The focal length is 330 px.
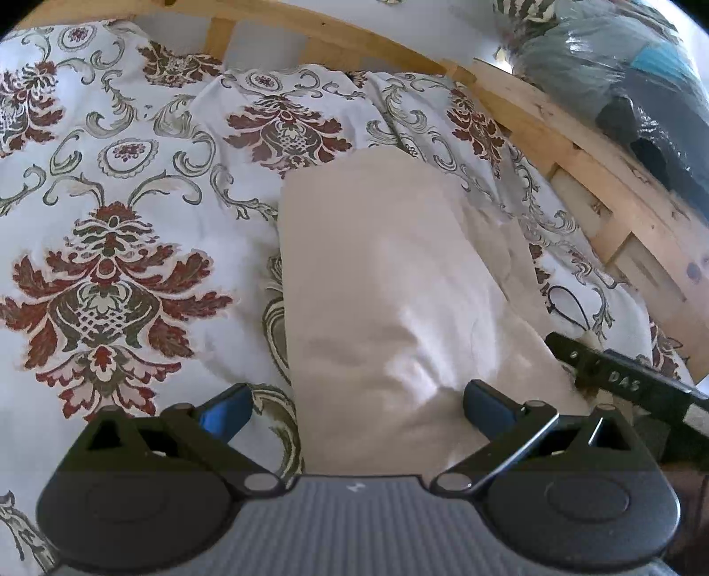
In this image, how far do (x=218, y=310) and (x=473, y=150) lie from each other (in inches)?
18.06

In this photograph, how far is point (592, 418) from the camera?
75 millimetres

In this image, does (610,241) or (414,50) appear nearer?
(610,241)

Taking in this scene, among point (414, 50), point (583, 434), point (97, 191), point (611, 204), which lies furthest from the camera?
point (414, 50)

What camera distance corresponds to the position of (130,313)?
0.159 meters

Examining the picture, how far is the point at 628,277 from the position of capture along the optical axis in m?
0.418

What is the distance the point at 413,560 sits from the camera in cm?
4.0

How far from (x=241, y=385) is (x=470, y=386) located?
0.313 feet

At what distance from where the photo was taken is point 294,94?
42.2cm

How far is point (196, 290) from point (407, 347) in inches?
5.20

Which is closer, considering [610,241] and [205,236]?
[205,236]

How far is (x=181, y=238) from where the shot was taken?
212 mm

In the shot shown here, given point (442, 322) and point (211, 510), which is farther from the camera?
point (442, 322)

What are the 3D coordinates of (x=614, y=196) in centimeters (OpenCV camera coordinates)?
(42.2, -18.4, 39.9)

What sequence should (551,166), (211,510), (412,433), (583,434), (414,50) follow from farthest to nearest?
(414,50), (551,166), (412,433), (583,434), (211,510)

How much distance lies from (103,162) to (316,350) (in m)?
0.274

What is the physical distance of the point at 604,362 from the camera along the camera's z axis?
0.178 m

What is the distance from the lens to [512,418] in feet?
0.318

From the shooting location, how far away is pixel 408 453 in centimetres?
12.6

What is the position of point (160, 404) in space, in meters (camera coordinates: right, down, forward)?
(-0.095, 0.046, 0.133)

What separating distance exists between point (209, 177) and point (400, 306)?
23.1cm

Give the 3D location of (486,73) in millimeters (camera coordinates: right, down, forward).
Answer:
(298, -547, 586)

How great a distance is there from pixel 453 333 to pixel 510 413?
0.065 m
